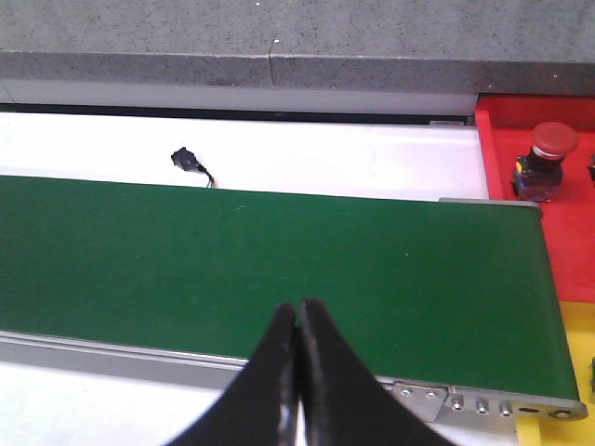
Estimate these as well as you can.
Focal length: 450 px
forward reach from the jaw tips to the red button = 28.4 centimetres
forward reach from the jaw tips to the yellow tray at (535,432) = 12.5 centimetres
shift to point the gripper at the yellow tray = right 15.1 centimetres / down 16.4 centimetres
the red button left/right of gripper = right
